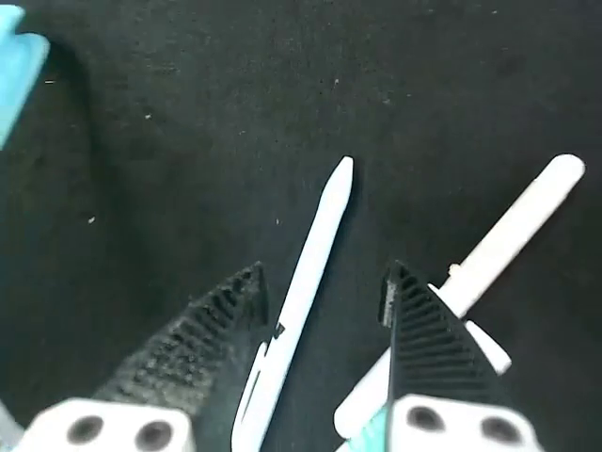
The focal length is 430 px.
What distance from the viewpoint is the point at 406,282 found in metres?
0.12

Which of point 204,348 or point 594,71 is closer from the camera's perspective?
point 204,348

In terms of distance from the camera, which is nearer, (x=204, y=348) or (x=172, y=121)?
(x=204, y=348)

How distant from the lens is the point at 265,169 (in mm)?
188

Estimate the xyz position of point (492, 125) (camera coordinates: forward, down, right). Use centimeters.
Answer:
(17.6, -4.0, 8.1)

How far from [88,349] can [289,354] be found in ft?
0.31

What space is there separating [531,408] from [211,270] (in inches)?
5.72

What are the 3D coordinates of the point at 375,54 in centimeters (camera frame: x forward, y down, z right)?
(18.2, -7.2, 3.4)

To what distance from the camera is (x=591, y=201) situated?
0.17m

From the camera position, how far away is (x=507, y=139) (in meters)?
0.18

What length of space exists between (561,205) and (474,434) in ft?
0.43

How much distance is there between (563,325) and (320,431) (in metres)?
0.11

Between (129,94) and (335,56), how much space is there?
0.10 meters

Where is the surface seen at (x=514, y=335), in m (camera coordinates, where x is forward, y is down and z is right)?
(0.174, 0.046, 0.089)

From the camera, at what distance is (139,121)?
194mm

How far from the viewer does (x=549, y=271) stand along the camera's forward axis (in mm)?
173

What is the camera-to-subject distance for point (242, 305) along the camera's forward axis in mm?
113

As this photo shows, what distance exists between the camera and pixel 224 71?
7.48 inches

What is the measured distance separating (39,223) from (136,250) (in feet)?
0.16

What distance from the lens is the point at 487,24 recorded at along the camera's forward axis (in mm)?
177

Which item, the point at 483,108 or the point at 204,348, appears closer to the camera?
the point at 204,348
